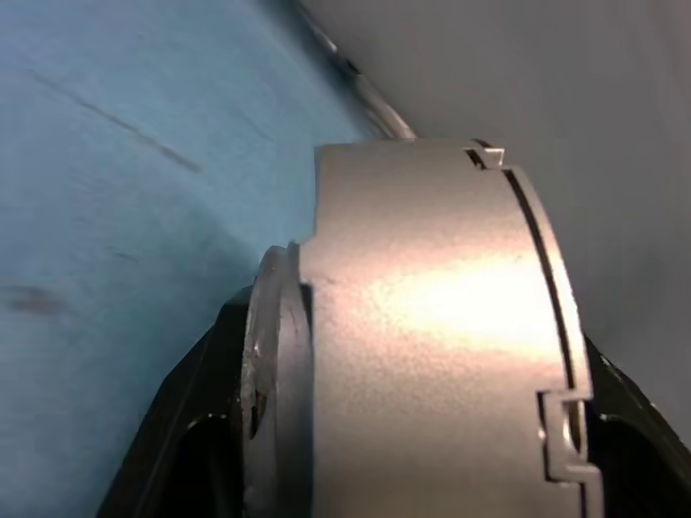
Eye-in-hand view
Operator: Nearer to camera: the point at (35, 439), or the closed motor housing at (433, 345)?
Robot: the closed motor housing at (433, 345)
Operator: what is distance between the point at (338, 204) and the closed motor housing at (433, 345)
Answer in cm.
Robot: approx. 2.8cm
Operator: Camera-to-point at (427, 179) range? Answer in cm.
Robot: approx. 7.3cm
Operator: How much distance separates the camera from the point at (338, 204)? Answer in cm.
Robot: approx. 7.1cm
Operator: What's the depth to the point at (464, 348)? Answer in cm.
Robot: approx. 6.0cm
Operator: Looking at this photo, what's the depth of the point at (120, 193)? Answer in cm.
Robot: approx. 13.9cm
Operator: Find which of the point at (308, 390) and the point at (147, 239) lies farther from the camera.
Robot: the point at (147, 239)
